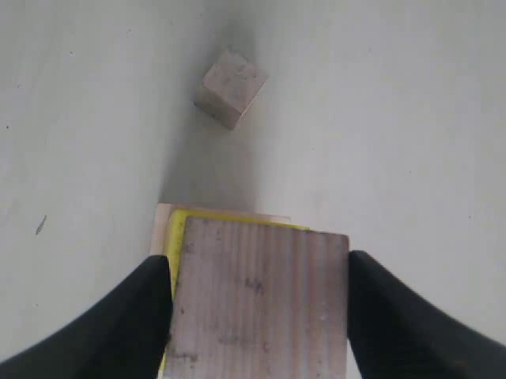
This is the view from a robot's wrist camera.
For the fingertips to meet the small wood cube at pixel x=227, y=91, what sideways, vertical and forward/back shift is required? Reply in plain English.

The small wood cube at pixel x=227, y=91 is 1.8 cm left, 3.1 cm up and 19.3 cm forward.

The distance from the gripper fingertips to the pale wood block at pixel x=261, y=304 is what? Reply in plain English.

About 1.7 cm.

